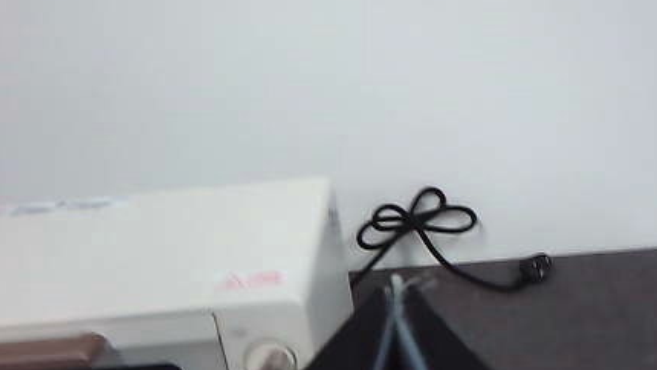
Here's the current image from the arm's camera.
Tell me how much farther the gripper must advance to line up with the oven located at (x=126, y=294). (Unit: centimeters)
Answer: 31.8
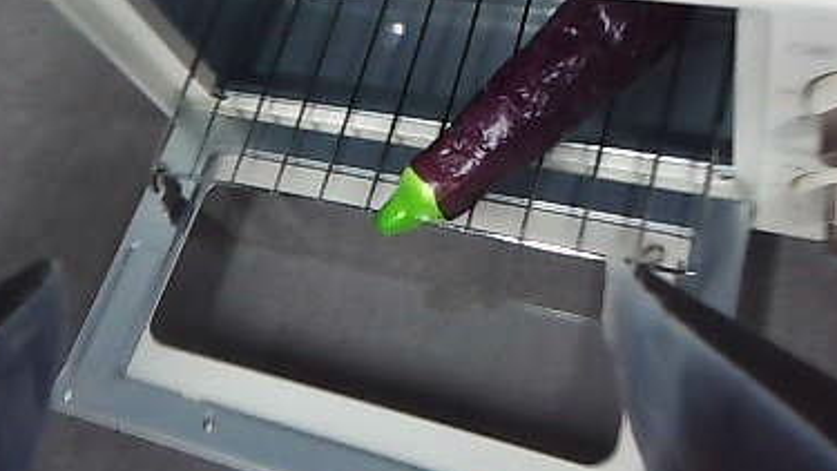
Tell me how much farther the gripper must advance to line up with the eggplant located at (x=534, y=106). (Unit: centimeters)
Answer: 25.1
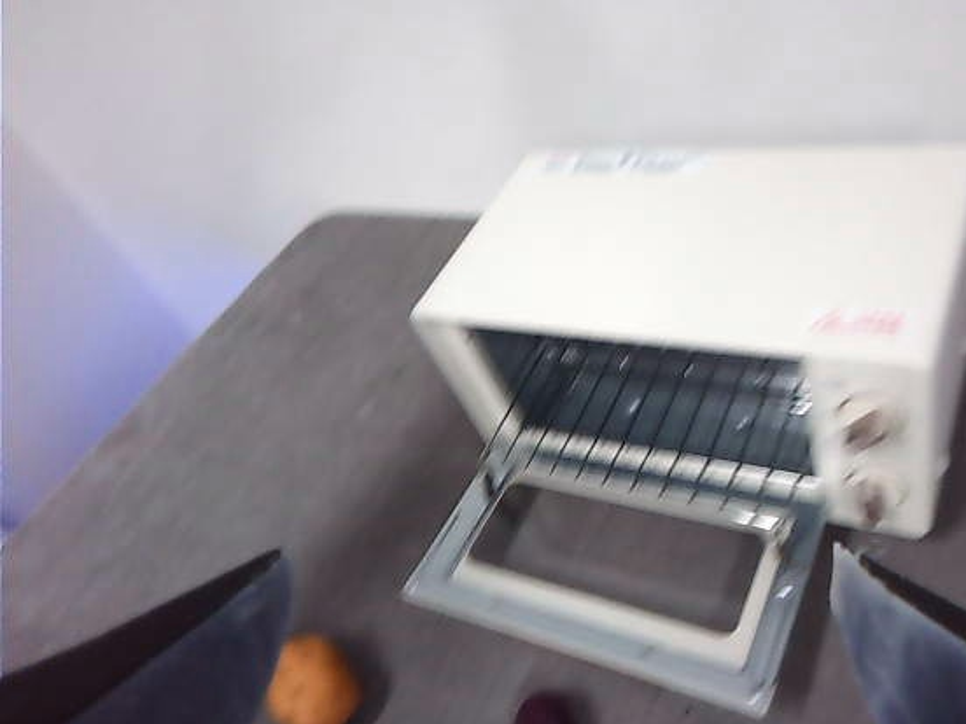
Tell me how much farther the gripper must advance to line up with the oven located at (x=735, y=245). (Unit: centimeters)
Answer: 41.6
